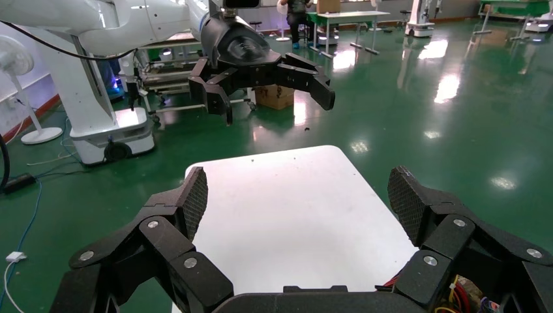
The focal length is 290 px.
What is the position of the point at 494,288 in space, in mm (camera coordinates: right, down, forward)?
(71, 42, 92)

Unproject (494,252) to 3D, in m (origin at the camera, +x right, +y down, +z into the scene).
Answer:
(0.070, 0.030, 0.091)

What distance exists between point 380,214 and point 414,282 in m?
0.76

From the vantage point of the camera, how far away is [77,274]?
0.08 metres

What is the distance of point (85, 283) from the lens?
0.07 meters

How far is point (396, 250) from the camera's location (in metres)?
0.67

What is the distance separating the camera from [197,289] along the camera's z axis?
0.236ft

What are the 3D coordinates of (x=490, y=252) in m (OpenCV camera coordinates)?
(0.069, 0.030, 0.092)

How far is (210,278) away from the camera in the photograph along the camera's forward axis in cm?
7.6

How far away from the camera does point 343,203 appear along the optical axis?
815 millimetres

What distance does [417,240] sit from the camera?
11.8 cm

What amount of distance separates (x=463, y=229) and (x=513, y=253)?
0.01m

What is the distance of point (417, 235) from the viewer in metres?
0.12

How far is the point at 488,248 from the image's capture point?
9.3cm

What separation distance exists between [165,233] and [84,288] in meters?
0.03
